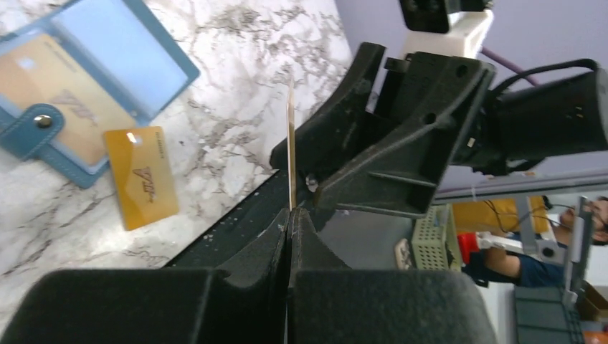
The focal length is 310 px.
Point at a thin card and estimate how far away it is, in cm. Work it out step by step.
Position in the image: (135, 145)
Edge pixels: (132, 129), (153, 221)
Apparent size = √((153 − 132)² + (221 − 129)²) = 94 px
True size ≈ 8.3 cm
Depth = focal length × true size / apparent size = 310 × 8.3 / 94 = 27.4 cm
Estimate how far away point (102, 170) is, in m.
0.246
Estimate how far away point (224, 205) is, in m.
0.352
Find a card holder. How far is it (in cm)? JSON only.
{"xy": [79, 67], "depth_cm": 23.8}
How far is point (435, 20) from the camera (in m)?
0.213
